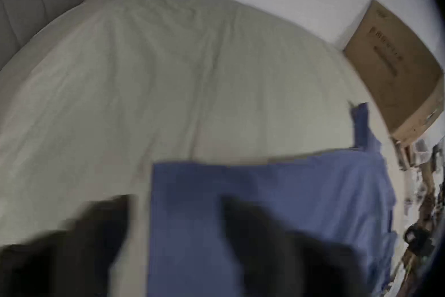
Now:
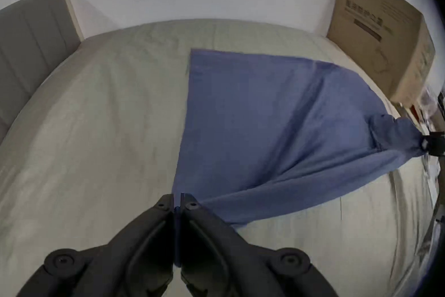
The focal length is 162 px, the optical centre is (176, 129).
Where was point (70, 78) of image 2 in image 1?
[66, 31]
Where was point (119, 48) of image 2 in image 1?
[128, 7]
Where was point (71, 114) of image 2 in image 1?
[58, 72]
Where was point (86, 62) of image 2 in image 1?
[88, 16]
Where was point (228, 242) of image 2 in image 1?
on the gripper
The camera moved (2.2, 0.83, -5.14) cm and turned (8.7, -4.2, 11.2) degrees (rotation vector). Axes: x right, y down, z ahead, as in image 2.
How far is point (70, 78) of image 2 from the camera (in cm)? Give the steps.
In image 1: (66, 31)
Lens distortion: too large to triangulate
Depth ≈ 43.2 cm
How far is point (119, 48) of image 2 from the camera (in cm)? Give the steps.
In image 1: (128, 7)
Lens distortion: too large to triangulate
Depth ≈ 51.5 cm
